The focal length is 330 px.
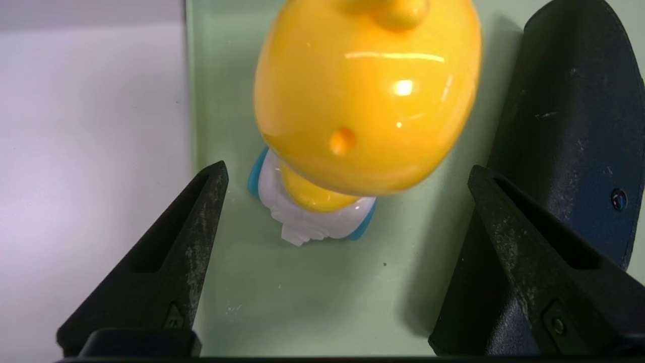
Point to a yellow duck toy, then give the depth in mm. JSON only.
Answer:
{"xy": [367, 95], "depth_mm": 56}

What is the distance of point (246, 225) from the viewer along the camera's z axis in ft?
0.52

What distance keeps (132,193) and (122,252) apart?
0.03m

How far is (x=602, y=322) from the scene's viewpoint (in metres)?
0.06

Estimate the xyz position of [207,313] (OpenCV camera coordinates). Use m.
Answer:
(-0.054, 0.062, 0.153)

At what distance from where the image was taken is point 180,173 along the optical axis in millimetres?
163

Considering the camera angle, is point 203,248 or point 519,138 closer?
point 203,248

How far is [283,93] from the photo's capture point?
0.06 metres

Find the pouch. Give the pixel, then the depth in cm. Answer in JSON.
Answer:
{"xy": [574, 126], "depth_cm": 13.5}

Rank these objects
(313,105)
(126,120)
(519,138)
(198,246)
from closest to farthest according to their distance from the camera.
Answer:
(313,105) → (198,246) → (519,138) → (126,120)

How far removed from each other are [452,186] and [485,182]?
64mm

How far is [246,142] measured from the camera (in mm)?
165

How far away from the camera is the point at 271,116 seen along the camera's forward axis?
0.07 meters

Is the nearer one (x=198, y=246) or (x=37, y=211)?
(x=198, y=246)

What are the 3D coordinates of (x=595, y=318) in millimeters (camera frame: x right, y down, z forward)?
(54, 26, 63)

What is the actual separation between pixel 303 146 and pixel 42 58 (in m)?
0.18

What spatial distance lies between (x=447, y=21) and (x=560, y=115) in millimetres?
110

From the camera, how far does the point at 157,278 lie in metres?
0.07

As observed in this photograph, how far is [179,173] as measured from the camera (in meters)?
0.16
